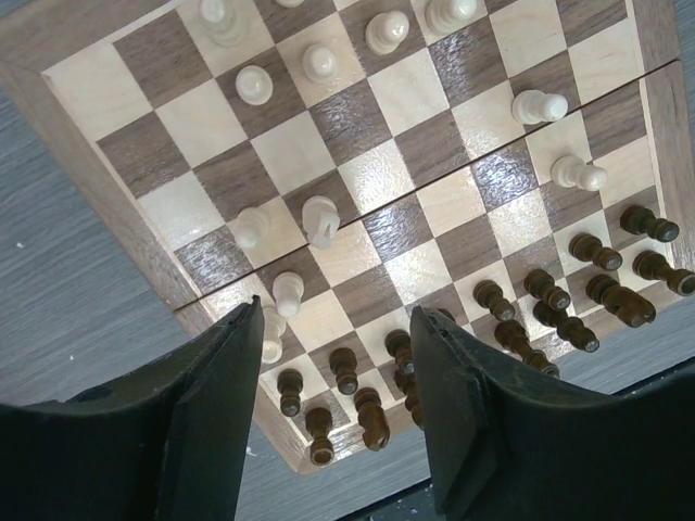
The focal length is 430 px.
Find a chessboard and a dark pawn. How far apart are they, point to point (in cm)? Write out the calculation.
Chessboard: at (440, 187), depth ≈ 21.5 cm
Dark pawn: at (637, 219), depth ≈ 22.8 cm
Gap across the image ≈ 11.1 cm
Depth gap = 22.8 − 21.5 = 1.3 cm
Distance = √(gap across the image² + depth gap²) = √(11.1² + 1.3²) = 11.2 cm
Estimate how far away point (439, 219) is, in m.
0.22
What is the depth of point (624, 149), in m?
0.22
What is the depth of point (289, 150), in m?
0.20
